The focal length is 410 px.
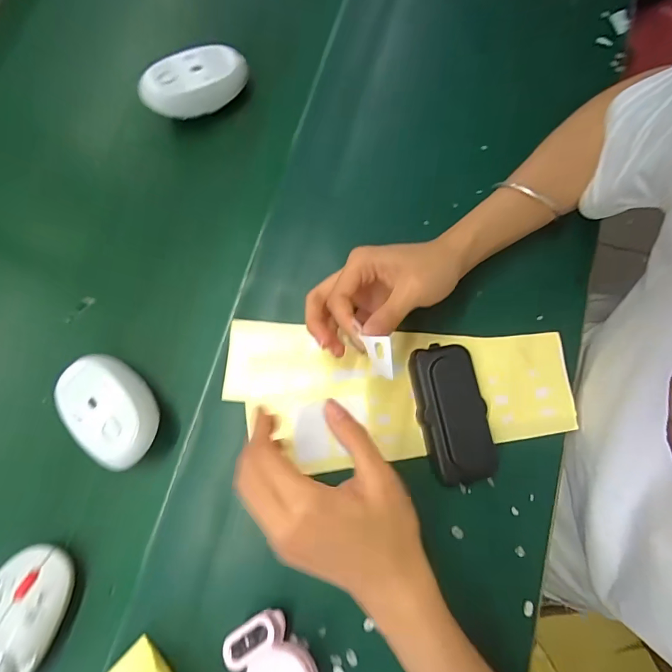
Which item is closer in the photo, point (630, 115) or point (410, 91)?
point (630, 115)

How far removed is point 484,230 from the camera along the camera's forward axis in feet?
1.066

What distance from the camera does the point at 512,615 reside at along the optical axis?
0.302 metres

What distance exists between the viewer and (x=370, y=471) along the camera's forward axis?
0.782 ft

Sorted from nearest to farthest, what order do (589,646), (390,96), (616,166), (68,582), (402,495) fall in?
(402,495)
(616,166)
(68,582)
(390,96)
(589,646)

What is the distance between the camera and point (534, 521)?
317 mm

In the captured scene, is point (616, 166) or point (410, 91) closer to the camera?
point (616, 166)

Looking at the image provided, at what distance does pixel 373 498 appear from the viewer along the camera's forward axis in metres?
0.232

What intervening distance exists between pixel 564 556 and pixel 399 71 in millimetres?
583

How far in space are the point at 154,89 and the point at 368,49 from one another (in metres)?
0.267

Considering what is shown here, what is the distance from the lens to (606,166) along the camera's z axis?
292mm

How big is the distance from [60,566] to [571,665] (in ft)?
3.119

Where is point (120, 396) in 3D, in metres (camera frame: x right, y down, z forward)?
(-0.172, 0.048, 0.327)

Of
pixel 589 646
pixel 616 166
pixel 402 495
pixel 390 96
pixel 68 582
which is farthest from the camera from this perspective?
pixel 589 646

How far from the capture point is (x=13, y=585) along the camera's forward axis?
0.307m

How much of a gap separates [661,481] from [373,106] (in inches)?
20.34

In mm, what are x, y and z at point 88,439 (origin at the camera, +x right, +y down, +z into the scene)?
(-191, 80, 318)

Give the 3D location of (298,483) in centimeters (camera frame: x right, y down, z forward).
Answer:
(-2.1, 8.2, 22.8)

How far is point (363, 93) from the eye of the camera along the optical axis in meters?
0.527

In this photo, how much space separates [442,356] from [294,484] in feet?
0.522

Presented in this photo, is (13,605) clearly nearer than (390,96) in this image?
Yes

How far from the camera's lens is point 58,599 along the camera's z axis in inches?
12.14

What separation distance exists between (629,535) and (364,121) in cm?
54.4
